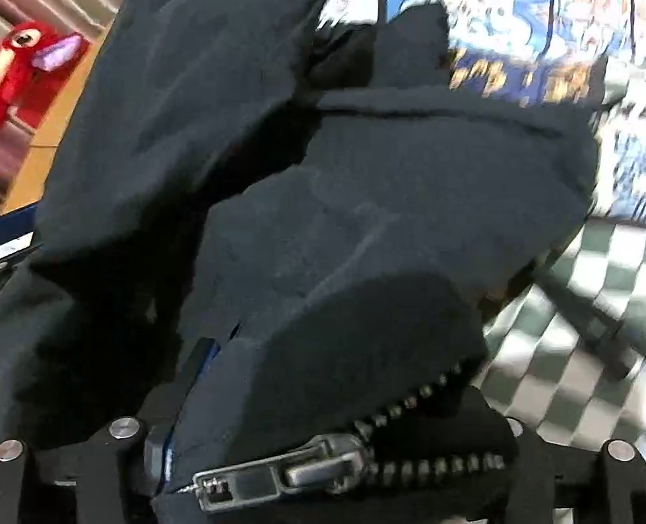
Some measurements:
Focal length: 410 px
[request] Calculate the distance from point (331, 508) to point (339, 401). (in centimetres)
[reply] 1.9cm
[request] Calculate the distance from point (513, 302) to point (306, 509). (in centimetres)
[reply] 16.7cm
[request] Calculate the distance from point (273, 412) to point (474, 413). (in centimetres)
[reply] 4.2cm
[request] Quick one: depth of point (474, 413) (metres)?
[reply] It's roughly 0.077m from the lens.
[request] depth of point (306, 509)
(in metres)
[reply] 0.059m.
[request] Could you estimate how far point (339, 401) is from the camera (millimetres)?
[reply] Approximately 64mm.
